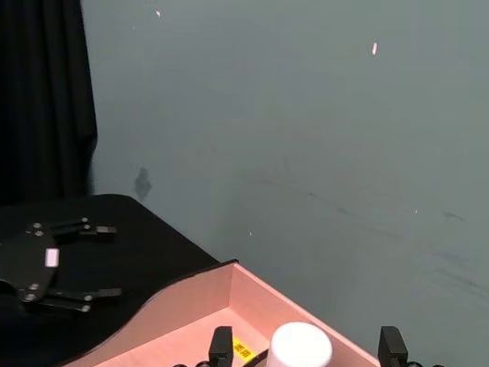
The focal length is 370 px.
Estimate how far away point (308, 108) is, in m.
0.45
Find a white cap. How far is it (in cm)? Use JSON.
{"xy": [301, 349], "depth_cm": 19.8}
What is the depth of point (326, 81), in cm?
42.8
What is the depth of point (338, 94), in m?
0.42
